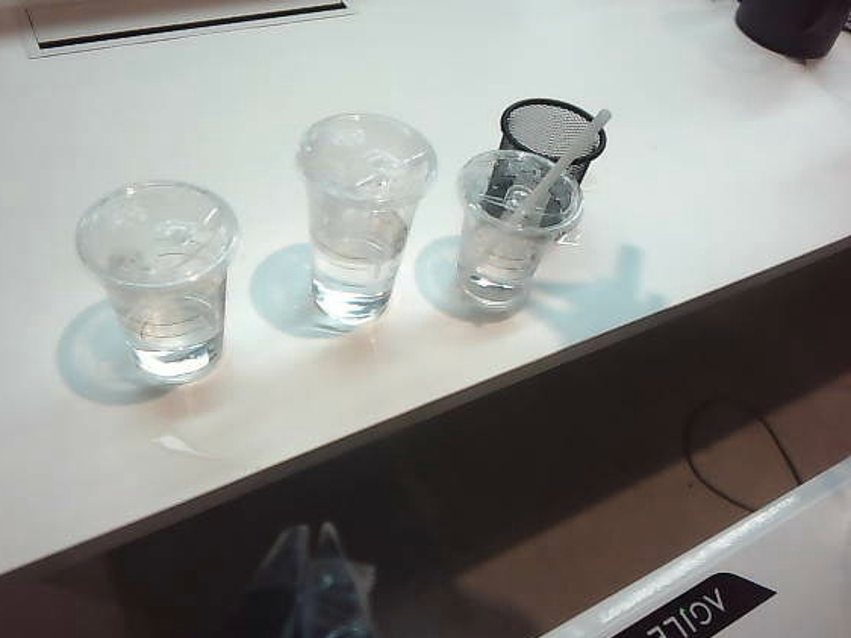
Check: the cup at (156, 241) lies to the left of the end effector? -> yes
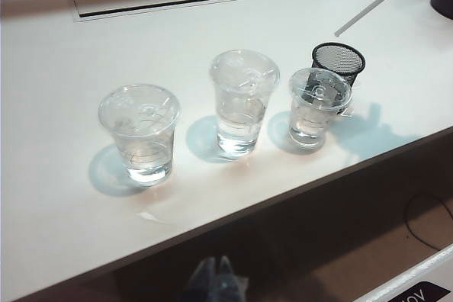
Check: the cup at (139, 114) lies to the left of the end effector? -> yes
